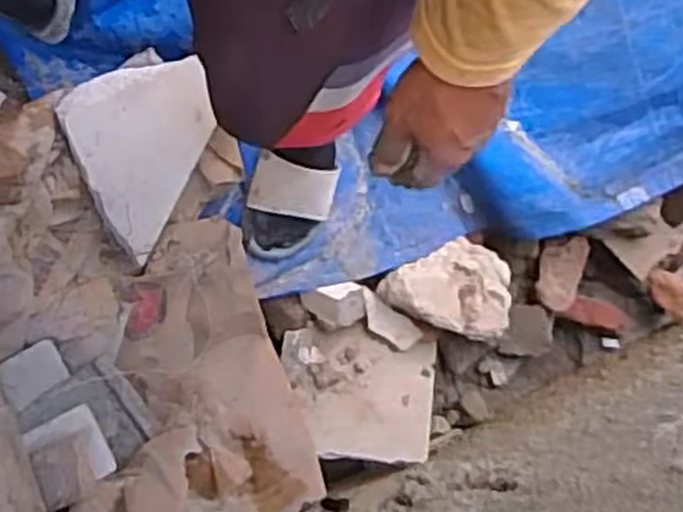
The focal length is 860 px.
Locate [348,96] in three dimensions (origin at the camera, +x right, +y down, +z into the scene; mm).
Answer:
(5, -133, 717)

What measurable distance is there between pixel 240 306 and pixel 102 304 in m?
0.177

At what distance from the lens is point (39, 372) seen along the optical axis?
991 mm

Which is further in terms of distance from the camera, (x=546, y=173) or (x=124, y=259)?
(x=546, y=173)

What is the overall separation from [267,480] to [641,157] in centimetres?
68.8

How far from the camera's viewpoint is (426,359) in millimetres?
1156

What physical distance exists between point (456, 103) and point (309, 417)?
645 mm

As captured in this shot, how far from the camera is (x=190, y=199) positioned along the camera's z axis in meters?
1.122

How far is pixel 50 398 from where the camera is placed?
0.952 metres

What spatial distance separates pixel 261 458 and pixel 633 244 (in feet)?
2.136

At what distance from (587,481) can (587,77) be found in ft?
2.164

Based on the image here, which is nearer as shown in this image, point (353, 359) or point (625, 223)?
point (353, 359)

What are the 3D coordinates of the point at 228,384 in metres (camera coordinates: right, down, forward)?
(-0.145, 0.163, 1.092)

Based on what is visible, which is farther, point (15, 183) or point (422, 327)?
point (422, 327)

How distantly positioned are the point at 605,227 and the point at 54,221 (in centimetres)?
79.7

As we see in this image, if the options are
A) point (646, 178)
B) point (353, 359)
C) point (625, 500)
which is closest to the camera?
point (625, 500)

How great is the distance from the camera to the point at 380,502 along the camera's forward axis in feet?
3.168

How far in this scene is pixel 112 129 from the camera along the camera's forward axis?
106.3 cm

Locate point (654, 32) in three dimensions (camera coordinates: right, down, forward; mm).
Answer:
(406, -298, 1203)

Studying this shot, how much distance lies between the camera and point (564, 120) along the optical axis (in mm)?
1247

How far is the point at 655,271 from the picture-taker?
4.450 feet

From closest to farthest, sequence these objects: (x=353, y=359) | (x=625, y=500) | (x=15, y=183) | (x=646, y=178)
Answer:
(x=625, y=500) → (x=15, y=183) → (x=353, y=359) → (x=646, y=178)

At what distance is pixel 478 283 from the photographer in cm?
116.0
